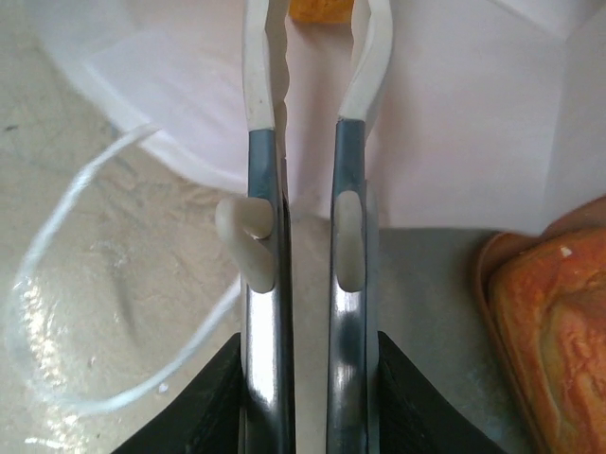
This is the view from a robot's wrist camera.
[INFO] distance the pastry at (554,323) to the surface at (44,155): 28.5 cm
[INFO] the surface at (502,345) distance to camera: 21.4 cm
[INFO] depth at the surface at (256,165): 9.3 cm
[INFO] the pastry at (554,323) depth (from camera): 19.7 cm
